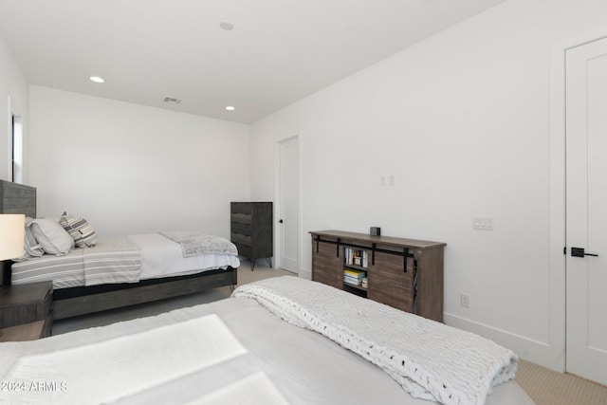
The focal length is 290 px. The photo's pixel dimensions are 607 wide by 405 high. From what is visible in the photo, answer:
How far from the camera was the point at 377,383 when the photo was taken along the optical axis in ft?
2.86

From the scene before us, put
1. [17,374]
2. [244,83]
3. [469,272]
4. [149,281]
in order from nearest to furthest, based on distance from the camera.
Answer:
[17,374] < [469,272] < [149,281] < [244,83]

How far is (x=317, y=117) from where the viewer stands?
4141mm

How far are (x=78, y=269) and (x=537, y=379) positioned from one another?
375 centimetres

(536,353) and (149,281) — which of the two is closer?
(536,353)

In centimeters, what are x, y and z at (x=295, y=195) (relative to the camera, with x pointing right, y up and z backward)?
(-13, 11, -475)

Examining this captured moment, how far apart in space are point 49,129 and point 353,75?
415 cm

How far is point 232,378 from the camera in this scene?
87 cm

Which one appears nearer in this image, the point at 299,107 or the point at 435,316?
the point at 435,316

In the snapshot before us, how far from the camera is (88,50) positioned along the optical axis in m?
3.01

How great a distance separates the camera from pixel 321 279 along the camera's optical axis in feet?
11.3

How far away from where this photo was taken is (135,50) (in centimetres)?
302

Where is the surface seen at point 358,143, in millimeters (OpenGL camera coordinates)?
(657, 708, -3525)

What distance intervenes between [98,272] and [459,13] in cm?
395

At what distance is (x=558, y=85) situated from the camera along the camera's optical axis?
205cm

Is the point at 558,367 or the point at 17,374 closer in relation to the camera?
the point at 17,374

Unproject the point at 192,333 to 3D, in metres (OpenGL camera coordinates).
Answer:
(-0.45, -0.53, -1.19)

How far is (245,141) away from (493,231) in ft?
15.1

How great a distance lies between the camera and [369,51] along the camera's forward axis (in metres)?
3.06

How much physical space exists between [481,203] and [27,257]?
3.89m

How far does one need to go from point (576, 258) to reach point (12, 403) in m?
2.90

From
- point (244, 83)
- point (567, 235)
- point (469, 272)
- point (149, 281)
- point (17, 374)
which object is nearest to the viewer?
point (17, 374)

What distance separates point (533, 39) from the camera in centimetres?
217
